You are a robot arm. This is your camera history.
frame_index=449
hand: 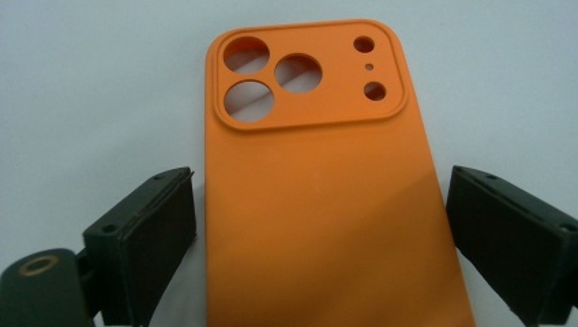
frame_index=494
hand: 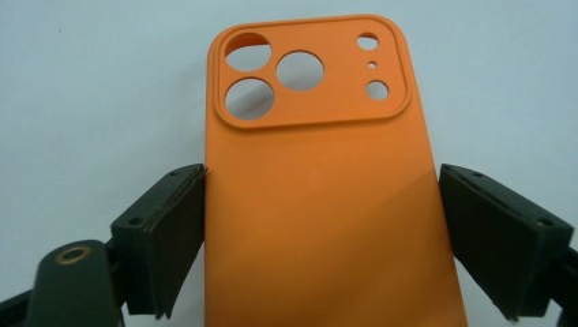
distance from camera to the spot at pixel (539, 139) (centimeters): 14
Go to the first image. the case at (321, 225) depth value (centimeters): 8
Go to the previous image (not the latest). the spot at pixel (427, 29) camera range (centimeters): 13
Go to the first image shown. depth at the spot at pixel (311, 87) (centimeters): 11
